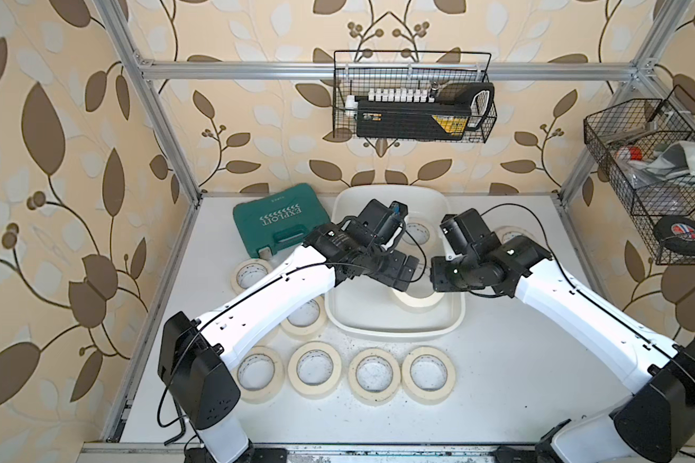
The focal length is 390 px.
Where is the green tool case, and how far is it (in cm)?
(259, 222), 110.8 cm
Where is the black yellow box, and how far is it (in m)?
(457, 109), 0.850 m
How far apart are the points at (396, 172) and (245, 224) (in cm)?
48.3
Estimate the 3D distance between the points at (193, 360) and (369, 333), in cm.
47.8
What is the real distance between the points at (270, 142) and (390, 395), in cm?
74.3
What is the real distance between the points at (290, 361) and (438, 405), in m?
0.34
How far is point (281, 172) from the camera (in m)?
1.20
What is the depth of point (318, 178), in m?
1.22
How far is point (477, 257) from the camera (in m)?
0.60
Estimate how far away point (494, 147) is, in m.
1.14
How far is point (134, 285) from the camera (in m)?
0.97
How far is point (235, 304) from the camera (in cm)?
45.9
